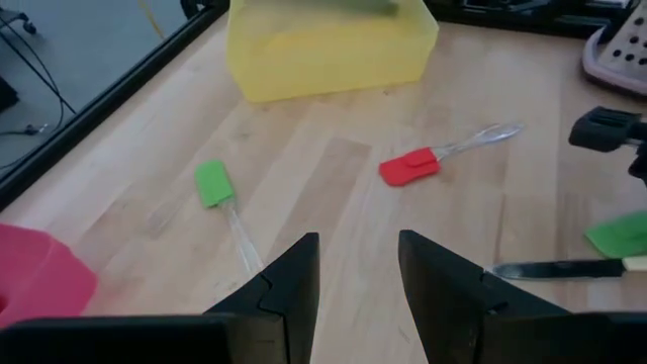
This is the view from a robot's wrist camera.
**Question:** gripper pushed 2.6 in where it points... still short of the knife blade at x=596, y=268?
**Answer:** yes

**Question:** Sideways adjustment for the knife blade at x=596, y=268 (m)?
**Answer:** Best guess: 0.212 m right.

